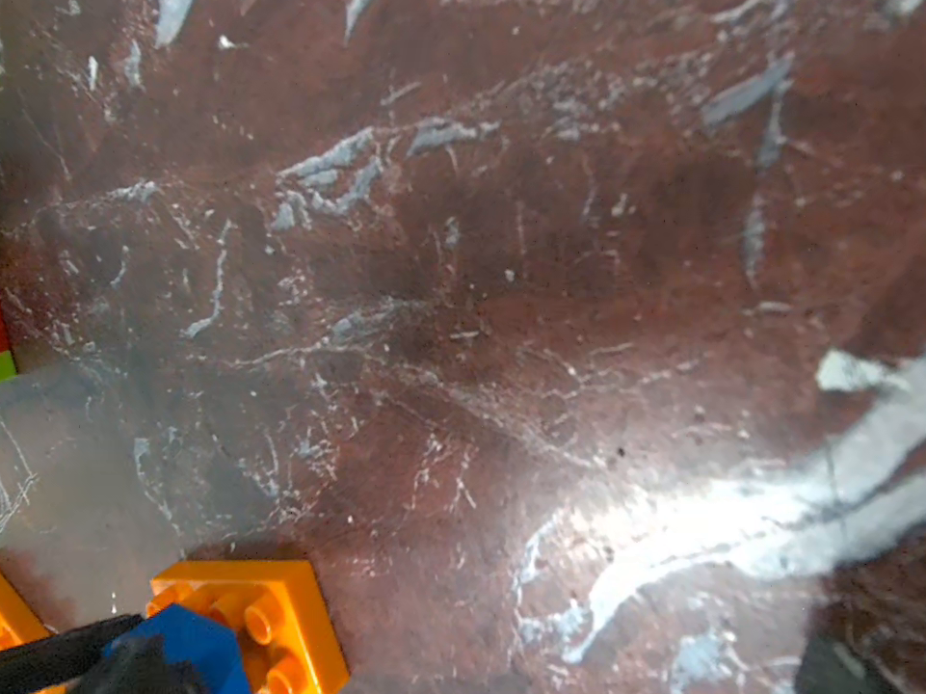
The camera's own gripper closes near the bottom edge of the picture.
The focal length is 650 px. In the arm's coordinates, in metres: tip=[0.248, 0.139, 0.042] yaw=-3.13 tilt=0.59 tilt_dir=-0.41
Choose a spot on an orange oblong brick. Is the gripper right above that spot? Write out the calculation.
Orange oblong brick: at (264, 600)
Where the gripper would land: (575, 547)
Error right in the image ≈ -0.080 m
Error up in the image ≈ -0.037 m
Image right, in the arm's axes = (cos(yaw), sin(yaw)) = (cos(-3.13), sin(-3.13)) = (-1.000, -0.012)
Image up, in the arm's axes = (-sin(yaw), cos(yaw)) = (0.012, -1.000)
Move = error right × image right + error up × image up = -0.080 × (-1.000, -0.012) + (-0.037) × (0.012, -1.000) = (0.080, 0.038) m
Target = tip + move = (0.248, 0.139) + (0.080, 0.038) = (0.328, 0.177) m
Distance to move = √(0.080² + 0.038²) = 0.089 m
Lined up (within 0.02 m)? 0.089 ≥ 0.02, so no
